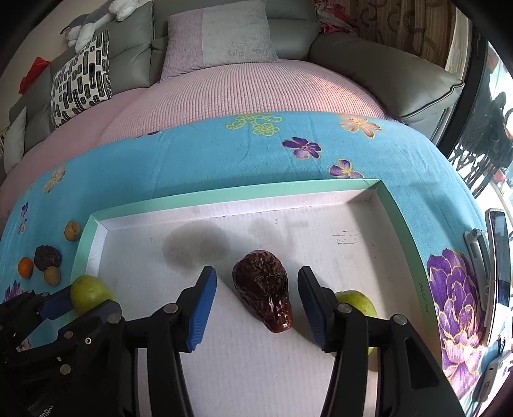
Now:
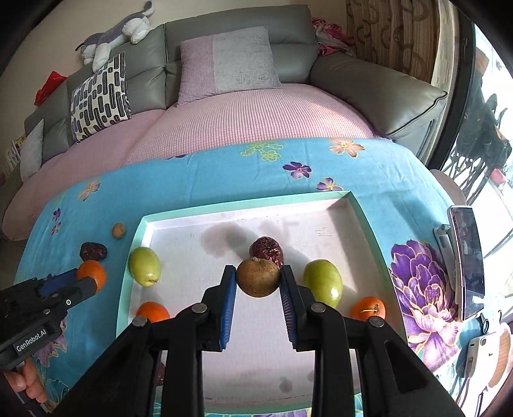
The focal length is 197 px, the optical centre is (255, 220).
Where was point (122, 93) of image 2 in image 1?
[103, 72]
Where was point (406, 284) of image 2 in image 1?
[441, 309]
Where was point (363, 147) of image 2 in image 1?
[379, 126]
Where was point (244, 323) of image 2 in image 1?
[228, 378]
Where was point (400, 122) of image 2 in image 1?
[416, 105]
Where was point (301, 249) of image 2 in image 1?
[313, 265]
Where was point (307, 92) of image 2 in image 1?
[308, 67]
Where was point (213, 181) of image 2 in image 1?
[188, 161]
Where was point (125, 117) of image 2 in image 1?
[105, 97]
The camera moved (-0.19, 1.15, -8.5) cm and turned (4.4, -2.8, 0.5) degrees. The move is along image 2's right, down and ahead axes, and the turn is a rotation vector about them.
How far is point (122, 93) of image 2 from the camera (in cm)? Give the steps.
Match in image 1: (103, 72)
Lens distortion: too large to triangulate
Depth ≈ 60.8 cm
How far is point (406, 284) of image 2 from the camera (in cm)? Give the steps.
Match in image 1: (441, 309)
Lens distortion: too large to triangulate
Depth ≈ 17.5 cm
